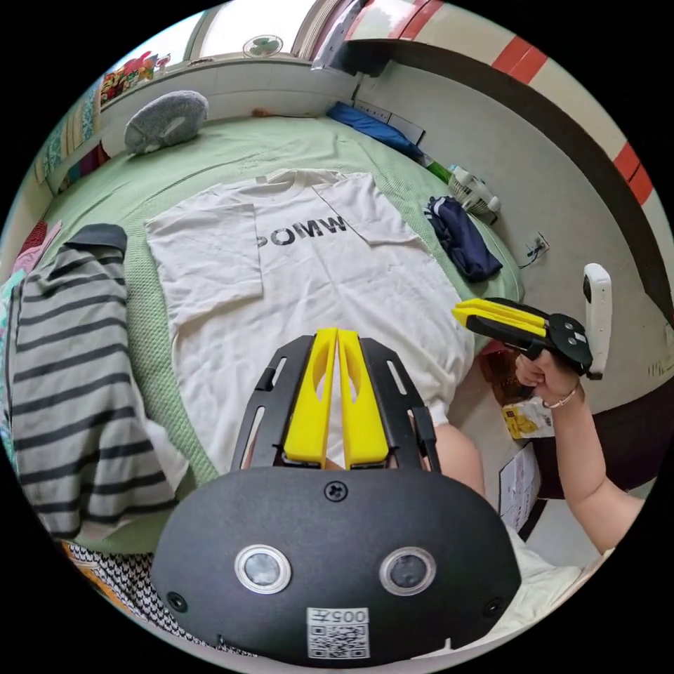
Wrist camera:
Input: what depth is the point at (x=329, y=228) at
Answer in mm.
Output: Approx. 395 mm
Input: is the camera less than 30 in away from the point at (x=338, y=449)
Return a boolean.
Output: True
